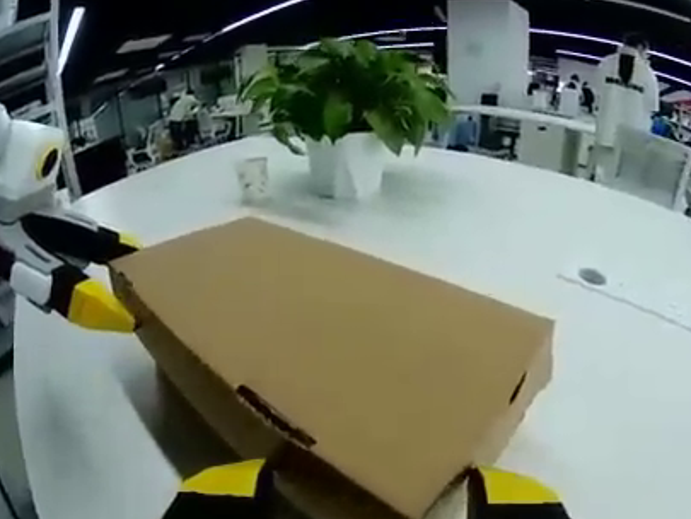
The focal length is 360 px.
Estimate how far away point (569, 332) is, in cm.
32.0
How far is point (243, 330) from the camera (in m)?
0.15
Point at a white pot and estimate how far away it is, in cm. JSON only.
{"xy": [345, 166], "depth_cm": 61.6}
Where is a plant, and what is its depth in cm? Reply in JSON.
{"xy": [342, 87], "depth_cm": 50.7}
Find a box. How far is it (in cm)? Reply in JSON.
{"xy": [345, 366], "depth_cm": 12.8}
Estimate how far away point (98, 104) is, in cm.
426.8
